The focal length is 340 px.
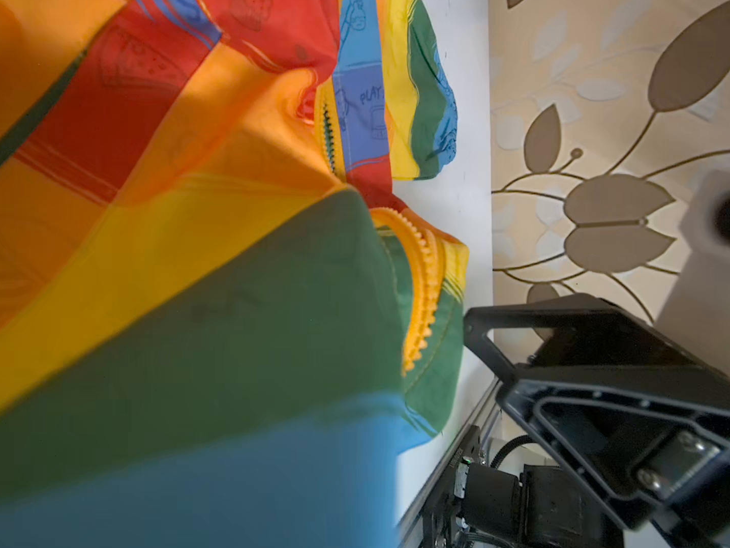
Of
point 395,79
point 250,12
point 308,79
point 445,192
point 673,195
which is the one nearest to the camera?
point 250,12

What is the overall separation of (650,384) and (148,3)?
0.214 metres

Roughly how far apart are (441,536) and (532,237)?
492 millimetres

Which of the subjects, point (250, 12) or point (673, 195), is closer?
point (250, 12)

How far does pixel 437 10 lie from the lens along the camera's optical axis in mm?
389

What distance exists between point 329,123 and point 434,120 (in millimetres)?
176

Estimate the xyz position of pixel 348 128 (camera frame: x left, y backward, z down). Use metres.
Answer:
(0.011, -0.212, -0.085)

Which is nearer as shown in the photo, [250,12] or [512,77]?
[250,12]

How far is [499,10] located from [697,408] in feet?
2.458

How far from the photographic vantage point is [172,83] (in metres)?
0.097

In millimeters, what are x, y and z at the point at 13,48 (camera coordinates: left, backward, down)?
(84, -70, -50)

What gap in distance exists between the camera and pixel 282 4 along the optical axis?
0.125m

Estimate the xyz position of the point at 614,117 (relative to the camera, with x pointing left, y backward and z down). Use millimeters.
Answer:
(-400, -602, -238)

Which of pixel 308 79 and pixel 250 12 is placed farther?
pixel 308 79

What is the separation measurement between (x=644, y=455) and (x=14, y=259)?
230 millimetres

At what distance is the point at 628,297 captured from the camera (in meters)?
0.609

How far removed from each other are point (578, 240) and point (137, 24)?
0.695m

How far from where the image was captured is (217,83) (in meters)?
0.108

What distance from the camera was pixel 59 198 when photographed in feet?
0.261

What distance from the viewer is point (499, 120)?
26.89 inches

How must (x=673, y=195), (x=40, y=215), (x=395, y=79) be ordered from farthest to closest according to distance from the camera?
(x=673, y=195) → (x=395, y=79) → (x=40, y=215)

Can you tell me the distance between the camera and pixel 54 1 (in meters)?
0.074

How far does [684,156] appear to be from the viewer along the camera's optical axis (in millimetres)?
566
